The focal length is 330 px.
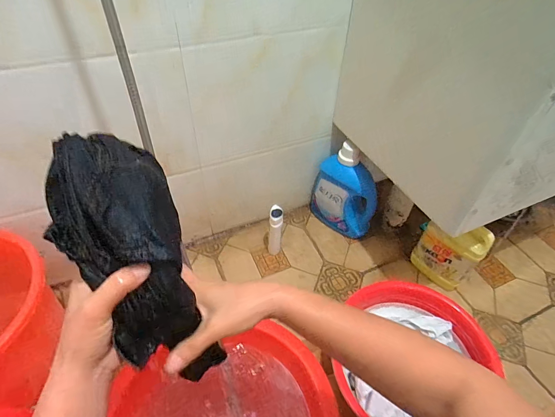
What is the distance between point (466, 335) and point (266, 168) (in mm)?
639

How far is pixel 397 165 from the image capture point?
72.4 cm

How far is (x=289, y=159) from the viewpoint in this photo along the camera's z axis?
0.940 m

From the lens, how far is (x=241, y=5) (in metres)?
0.624

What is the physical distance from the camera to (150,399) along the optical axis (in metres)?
0.665

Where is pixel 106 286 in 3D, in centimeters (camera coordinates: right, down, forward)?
(-14.8, 6.7, 28.5)

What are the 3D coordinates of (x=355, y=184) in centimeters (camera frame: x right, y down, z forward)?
(21.8, -6.6, 91.8)

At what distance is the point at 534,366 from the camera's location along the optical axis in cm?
78.7

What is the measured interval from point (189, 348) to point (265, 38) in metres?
0.614

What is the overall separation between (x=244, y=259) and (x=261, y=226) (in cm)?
13.2

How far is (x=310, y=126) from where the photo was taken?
2.903 ft

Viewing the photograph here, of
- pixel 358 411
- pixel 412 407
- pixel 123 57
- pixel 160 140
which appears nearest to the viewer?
pixel 412 407

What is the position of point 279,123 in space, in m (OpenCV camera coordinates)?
(0.006, -0.220, 0.851)

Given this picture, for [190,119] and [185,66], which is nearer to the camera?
[185,66]

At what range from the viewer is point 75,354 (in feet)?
0.941

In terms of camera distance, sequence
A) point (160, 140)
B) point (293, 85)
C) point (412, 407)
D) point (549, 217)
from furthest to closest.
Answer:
point (549, 217) → point (293, 85) → point (160, 140) → point (412, 407)

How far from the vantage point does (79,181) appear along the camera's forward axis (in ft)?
0.920

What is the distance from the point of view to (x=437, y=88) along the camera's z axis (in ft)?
1.879

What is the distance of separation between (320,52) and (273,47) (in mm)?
117

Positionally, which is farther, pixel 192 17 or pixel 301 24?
pixel 301 24

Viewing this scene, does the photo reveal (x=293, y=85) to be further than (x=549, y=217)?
No

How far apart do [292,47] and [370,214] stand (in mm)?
512

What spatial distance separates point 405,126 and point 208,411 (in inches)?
27.64
